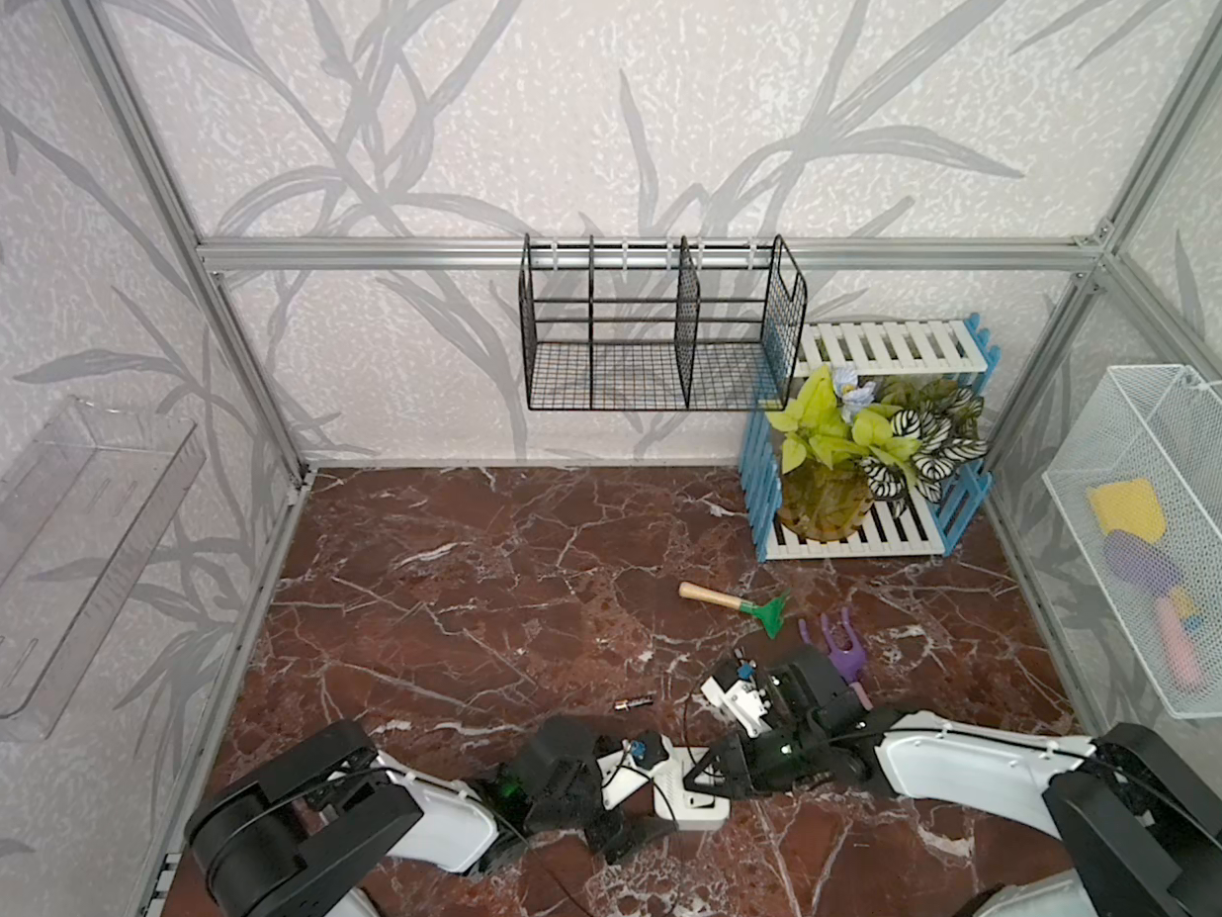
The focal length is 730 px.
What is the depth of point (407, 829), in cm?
48.8
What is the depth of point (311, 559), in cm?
111.0
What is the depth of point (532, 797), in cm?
69.7
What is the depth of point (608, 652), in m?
1.009
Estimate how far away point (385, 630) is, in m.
1.034
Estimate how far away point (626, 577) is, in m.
1.089
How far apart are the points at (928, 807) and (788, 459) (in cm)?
45.1
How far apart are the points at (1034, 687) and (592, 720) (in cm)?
59.1
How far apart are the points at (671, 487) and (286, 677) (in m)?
0.641
